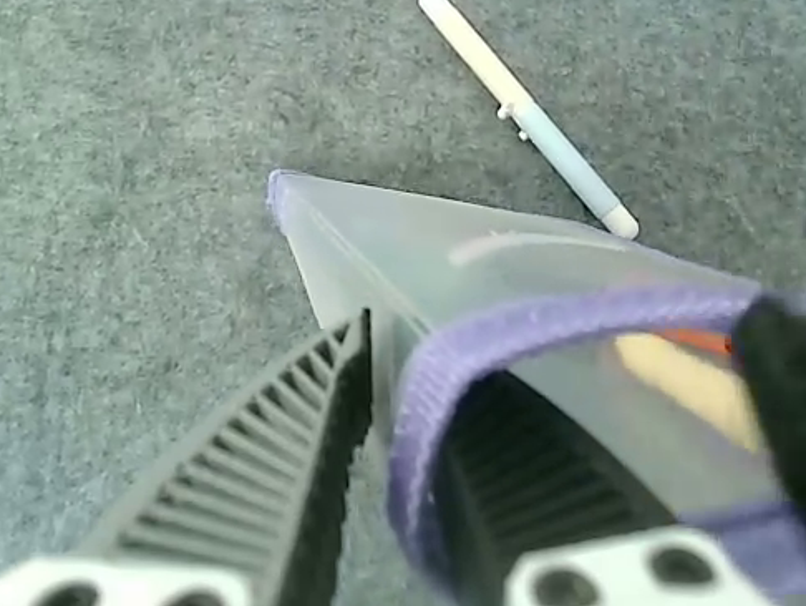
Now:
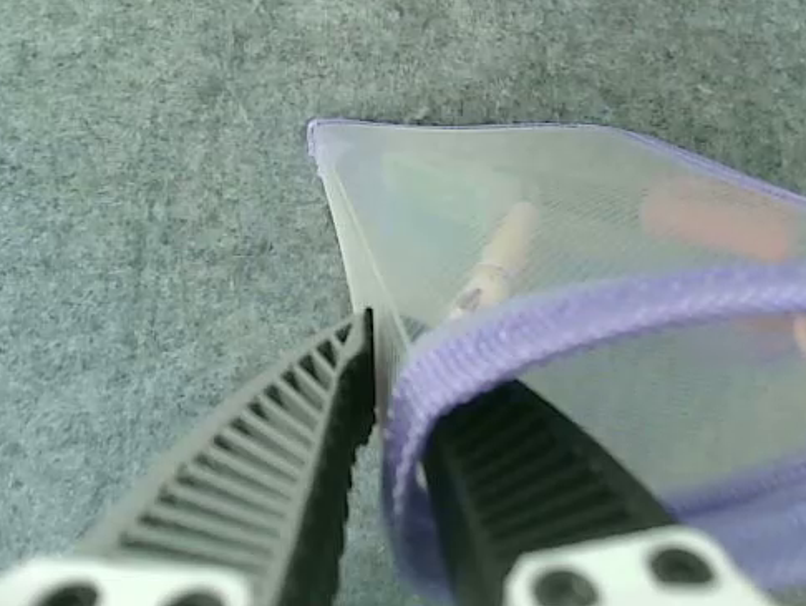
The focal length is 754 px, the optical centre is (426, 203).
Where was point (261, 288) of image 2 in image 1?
[168, 407]
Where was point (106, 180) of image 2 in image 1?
[2, 317]
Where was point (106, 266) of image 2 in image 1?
[6, 406]
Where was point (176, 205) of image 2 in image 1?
[76, 334]
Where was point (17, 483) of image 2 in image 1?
out of view
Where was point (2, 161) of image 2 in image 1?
out of view
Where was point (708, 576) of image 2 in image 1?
on the gripper
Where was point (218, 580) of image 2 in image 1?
on the gripper
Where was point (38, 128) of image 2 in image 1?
out of view
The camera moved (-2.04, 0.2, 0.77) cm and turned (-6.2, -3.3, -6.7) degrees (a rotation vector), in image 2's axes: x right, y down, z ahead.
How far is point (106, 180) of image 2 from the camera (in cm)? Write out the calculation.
Same point in image 1: (2, 317)
Lens distortion: small
With the camera's turn undone = (2, 317) rotated by (6.2, 3.3, 6.7) degrees = (55, 187)
Parallax in x = 55 - 106 = -51 px
Pixels from centre = 55 - 426 = -371 px
Depth = (focal length * move right - pixels from centre * move ahead) / parallax = (754 * (-2.04) - (-371) * 0.77) / (-51) = (-1538.16 - (-285.67)) / (-51) = -1252.49 / (-51) = 24.6 cm
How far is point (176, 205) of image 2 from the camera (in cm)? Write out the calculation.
Same point in image 1: (76, 334)
Lens distortion: small
With the camera's turn undone = (76, 334) rotated by (6.2, 3.3, 6.7) degrees = (123, 212)
Parallax in x = 123 - 176 = -53 px
Pixels from centre = 123 - 426 = -303 px
Depth = (focal length * move right - pixels from centre * move ahead) / parallax = (754 * (-2.04) - (-303) * 0.77) / (-53) = (-1538.16 - (-233.31)) / (-53) = -1304.85 / (-53) = 24.6 cm
